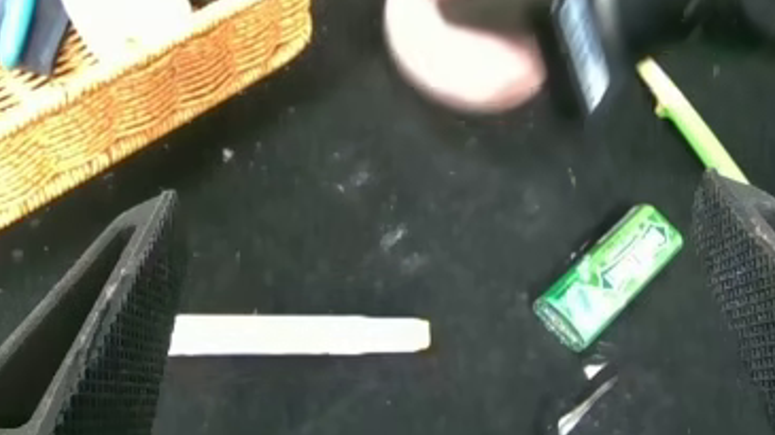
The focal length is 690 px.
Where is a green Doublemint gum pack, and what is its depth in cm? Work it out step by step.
Pixel: (610, 274)
Edge pixels: (586, 252), (631, 297)
Size in pixels = sqrt((631 - 586)**2 + (297 - 252)**2) = 64 px
Real size ~ 3.0 cm
Depth = focal length * real size / size in pixels = 690 * 3.0 / 64 = 32.3 cm
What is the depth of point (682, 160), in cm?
38.3
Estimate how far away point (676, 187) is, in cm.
37.5
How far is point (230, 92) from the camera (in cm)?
34.4
